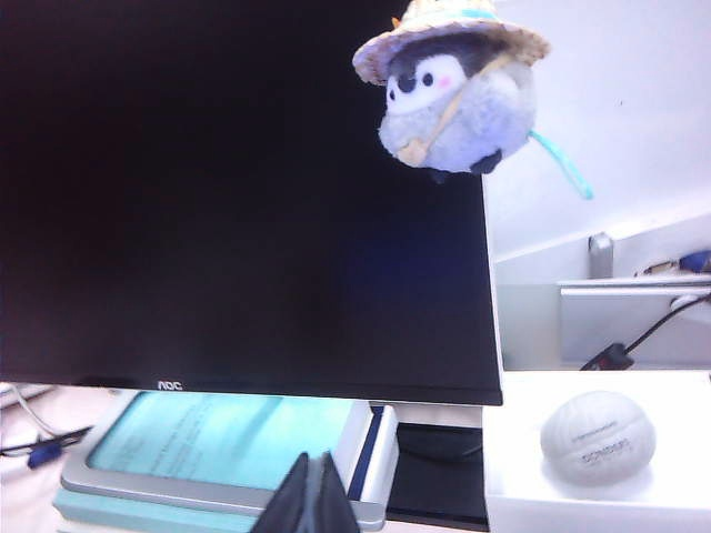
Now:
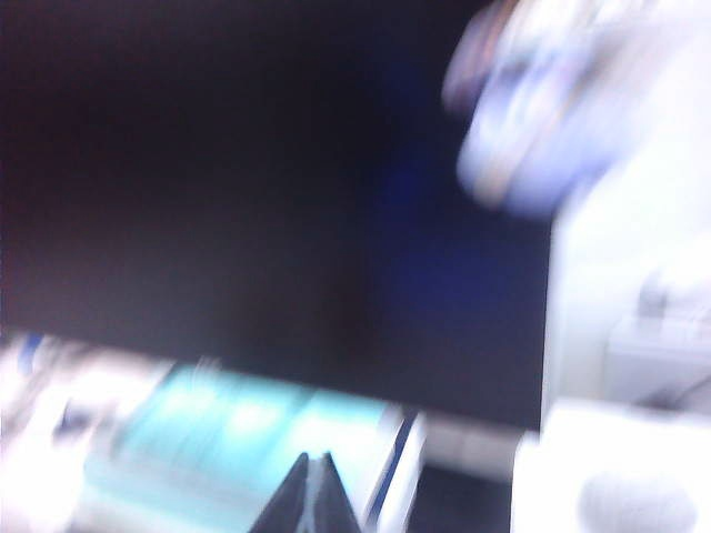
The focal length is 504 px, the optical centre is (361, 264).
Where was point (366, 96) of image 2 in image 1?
[288, 89]
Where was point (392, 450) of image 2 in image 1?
[368, 432]
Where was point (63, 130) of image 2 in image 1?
out of view
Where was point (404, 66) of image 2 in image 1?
[321, 56]
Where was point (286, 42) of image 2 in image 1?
[201, 45]
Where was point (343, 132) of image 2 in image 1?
[272, 128]
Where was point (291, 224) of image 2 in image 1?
[234, 225]
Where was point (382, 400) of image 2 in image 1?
[349, 385]
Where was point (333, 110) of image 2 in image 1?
[259, 107]
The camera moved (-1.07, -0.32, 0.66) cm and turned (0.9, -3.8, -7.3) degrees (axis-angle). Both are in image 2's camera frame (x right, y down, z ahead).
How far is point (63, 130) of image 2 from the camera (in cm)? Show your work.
Match in image 1: out of view, so can't triangulate
Estimated depth ≈ 34.2 cm
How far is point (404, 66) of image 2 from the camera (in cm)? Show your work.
Match in image 1: (321, 56)
Lens distortion: small
With the camera's turn undone = (321, 56) rotated by (-0.9, 3.8, 7.3) degrees = (381, 64)
Parallax in x = 381 − 404 = -23 px
Pixels from centre = 381 − 361 = 20 px
Depth = (focal length × move right − pixels from centre × move ahead) / parallax = (504 × (-1.07) − 20 × 0.66) / (-23) = (-539.28 − 13.2) / (-23) = -552.48 / (-23) = 24.0 cm
